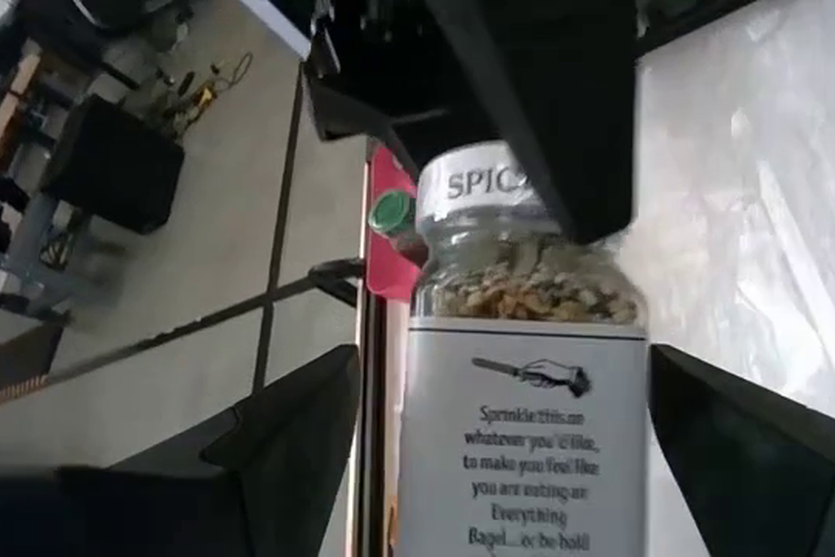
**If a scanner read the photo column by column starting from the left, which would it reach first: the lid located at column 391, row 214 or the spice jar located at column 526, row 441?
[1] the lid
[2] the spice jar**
1

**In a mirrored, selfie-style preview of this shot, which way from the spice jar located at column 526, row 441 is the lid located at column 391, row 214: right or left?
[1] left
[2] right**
2

